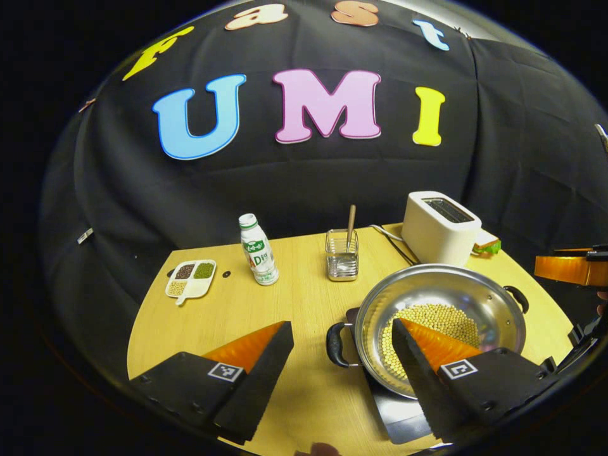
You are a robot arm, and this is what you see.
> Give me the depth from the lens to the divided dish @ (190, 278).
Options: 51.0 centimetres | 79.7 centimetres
51.0 centimetres
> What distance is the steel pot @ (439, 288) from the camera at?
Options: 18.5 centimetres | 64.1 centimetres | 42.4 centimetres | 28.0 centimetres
28.0 centimetres
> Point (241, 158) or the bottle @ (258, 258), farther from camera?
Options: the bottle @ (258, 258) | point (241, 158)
point (241, 158)
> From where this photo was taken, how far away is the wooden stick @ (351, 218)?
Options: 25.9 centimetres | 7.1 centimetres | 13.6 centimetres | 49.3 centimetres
49.3 centimetres
